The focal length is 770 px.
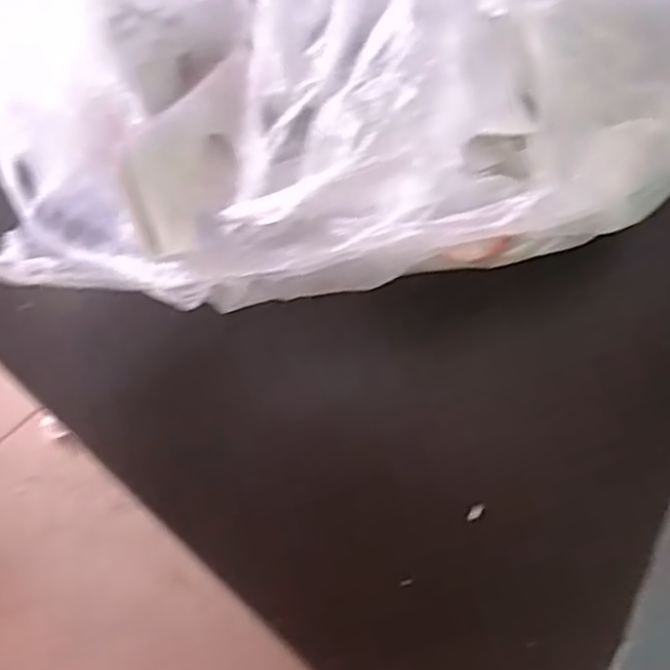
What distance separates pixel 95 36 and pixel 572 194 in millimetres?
275

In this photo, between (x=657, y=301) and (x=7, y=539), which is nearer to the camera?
(x=657, y=301)

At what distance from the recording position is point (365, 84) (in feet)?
1.11

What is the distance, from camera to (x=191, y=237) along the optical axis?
407 mm

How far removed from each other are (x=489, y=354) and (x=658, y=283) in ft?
0.44

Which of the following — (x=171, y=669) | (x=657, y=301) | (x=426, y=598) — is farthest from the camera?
(x=171, y=669)

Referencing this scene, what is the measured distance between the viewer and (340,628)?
1.946 ft

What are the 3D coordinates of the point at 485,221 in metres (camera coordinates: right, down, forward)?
(0.069, -0.052, 0.350)

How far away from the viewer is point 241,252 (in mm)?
404

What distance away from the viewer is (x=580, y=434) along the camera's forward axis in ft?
1.91

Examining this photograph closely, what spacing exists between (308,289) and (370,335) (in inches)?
8.46

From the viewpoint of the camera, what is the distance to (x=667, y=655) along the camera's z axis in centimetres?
35.6

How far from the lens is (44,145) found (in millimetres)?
424

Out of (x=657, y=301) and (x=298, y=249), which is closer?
(x=298, y=249)

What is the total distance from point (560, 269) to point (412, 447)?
18.1 cm

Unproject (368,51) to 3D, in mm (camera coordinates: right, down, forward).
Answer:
(15, -128, 343)

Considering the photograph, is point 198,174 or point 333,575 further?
point 333,575

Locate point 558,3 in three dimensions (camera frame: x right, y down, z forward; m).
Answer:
(0.109, -0.162, 0.370)

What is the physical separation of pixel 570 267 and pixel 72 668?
913 mm

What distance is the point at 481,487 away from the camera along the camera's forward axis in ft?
1.99

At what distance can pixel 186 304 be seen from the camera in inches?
16.52

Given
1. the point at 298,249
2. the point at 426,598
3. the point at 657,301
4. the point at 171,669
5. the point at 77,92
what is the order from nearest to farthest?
the point at 298,249
the point at 77,92
the point at 657,301
the point at 426,598
the point at 171,669

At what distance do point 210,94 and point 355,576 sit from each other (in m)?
0.38
